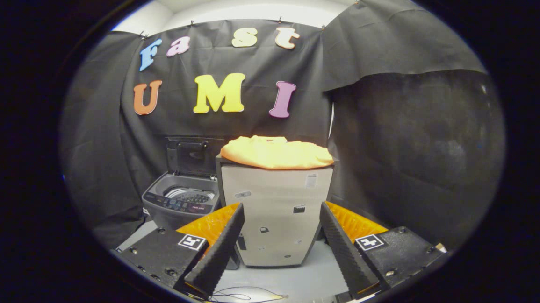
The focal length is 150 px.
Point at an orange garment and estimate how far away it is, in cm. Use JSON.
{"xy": [264, 152], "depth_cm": 45.8}
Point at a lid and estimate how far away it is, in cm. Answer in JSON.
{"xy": [192, 151], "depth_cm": 65.6}
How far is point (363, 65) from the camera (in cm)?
50.7
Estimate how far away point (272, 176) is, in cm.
40.4
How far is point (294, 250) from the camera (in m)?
0.504
